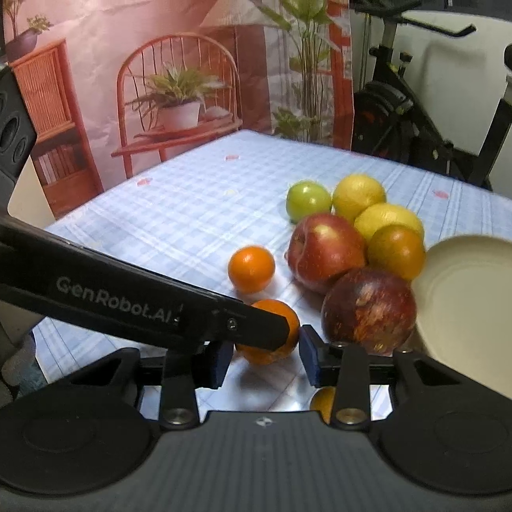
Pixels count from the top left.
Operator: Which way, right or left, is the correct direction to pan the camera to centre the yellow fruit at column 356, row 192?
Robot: Right
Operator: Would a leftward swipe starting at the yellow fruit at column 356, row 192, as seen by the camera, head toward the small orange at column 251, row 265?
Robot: Yes
